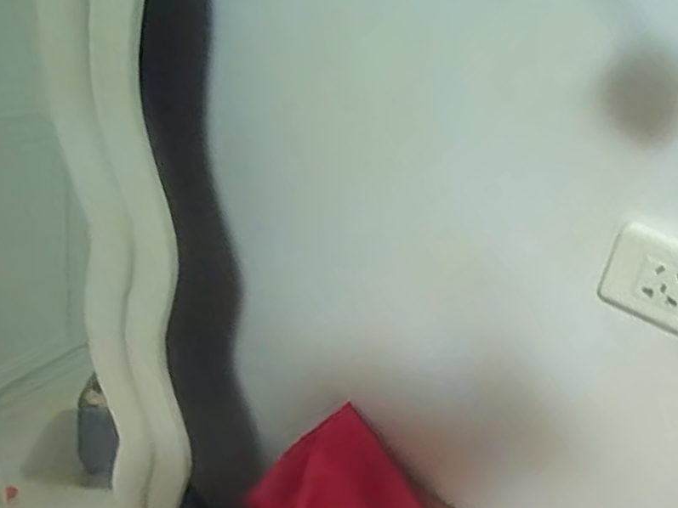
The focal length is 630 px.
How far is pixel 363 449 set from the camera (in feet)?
2.378

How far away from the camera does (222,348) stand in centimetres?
99.0

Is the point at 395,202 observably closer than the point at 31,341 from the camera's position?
Yes

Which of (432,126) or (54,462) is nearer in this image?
(432,126)

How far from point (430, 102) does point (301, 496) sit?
1.594ft

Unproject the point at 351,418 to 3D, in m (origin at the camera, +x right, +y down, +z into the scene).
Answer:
(0.018, 0.197, 0.757)

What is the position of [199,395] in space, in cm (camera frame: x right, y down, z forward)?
(-21.4, 22.0, 101.2)

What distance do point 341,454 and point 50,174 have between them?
1144 mm

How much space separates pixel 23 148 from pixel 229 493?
3.136 ft

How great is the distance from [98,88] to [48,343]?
1.140 meters

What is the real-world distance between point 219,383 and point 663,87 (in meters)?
0.811

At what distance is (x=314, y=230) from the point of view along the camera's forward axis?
0.935 metres

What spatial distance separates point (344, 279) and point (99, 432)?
36.13 inches

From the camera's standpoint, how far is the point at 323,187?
888mm

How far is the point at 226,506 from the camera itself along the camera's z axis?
0.992 metres

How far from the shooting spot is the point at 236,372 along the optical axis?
0.975 m

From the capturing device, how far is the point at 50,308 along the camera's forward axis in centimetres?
171.7

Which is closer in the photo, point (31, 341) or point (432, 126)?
point (432, 126)

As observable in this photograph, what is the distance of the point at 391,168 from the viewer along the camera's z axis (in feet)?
2.716

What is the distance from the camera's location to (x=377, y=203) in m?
0.860

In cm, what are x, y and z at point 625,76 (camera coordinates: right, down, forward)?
(17.5, -10.8, 36.4)

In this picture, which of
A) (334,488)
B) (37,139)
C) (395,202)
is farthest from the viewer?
(37,139)

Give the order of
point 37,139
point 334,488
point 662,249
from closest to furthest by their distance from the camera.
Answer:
1. point 662,249
2. point 334,488
3. point 37,139
